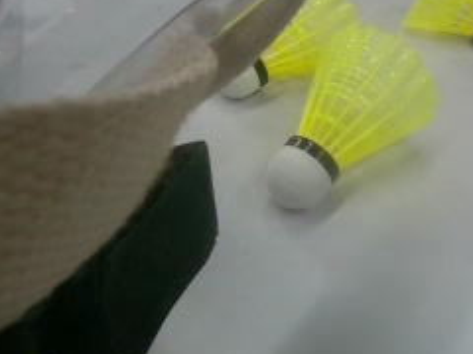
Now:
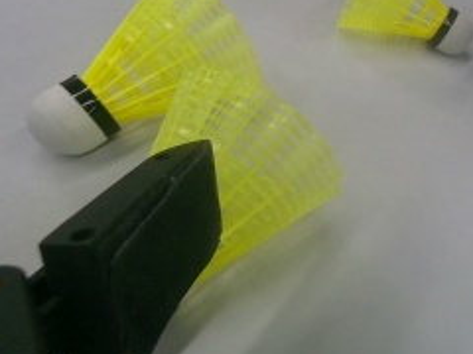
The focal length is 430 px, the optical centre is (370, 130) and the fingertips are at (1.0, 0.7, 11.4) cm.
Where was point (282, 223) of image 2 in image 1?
[401, 131]
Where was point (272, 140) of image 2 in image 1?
[403, 68]
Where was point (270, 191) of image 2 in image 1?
[397, 104]
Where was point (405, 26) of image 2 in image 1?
[456, 25]
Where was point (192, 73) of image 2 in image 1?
[342, 31]
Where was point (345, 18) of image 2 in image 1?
[410, 18]
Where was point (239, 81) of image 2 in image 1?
[378, 33]
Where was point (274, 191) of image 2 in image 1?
[400, 105]
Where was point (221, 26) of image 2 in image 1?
[343, 10]
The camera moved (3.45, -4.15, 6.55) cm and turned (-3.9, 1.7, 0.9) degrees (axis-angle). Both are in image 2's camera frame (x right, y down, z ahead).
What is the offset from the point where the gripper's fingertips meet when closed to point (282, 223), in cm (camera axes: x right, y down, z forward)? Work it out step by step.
Match in image 1: (401, 131)
Lens distortion: small
Corrected for the turn = (401, 131) rotated by (3.9, -1.7, -0.9) degrees = (388, 101)
Disparity in y = 101 - 223 = -122 px
Pixels from centre = 101 - 130 = -29 px
Depth = (focal length · move down - pixels from centre · move ahead) / disparity = (430 · (-4.15) - (-29) · 6.55) / (-122) = (-1784.5 - (-189.95)) / (-122) = -1594.55 / (-122) = 13.1 cm
Right of the camera = (x - centre x) · depth / focal length = (282 - 370) · 13.1 / 430 = -2.7 cm
Down from the camera = (y - centre y) · depth / focal length = (223 - 130) · 13.1 / 430 = 2.8 cm
From the fingertips = (right, down, depth) - fingertips = (-2.7, 2.8, 13.1) - (1.0, 0.7, 11.4) = (-3.7, 2.1, 1.7) cm
Between the fingers? no
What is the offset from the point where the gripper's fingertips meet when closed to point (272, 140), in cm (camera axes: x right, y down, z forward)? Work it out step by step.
Match in image 1: (403, 68)
Lens distortion: small
Corrected for the turn = (403, 68) rotated by (3.9, -1.7, -0.9) degrees = (389, 38)
Disparity in x = 389 - 272 = 117 px
Pixels from centre = 389 - 370 = 19 px
Depth = (focal length · move right - pixels from centre · move ahead) / disparity = (430 · 3.45 - 19 · 6.55) / 117 = (1483.5 - 124.45) / 117 = 1359.05 / 117 = 11.6 cm
Right of the camera = (x - centre x) · depth / focal length = (272 - 370) · 11.6 / 430 = -2.6 cm
Down from the camera = (y - centre y) · depth / focal length = (140 - 130) · 11.6 / 430 = 0.3 cm
From the fingertips = (right, down, depth) - fingertips = (-2.6, 0.3, 11.6) - (1.0, 0.7, 11.4) = (-3.6, -0.4, 0.2) cm
Between the fingers? maybe
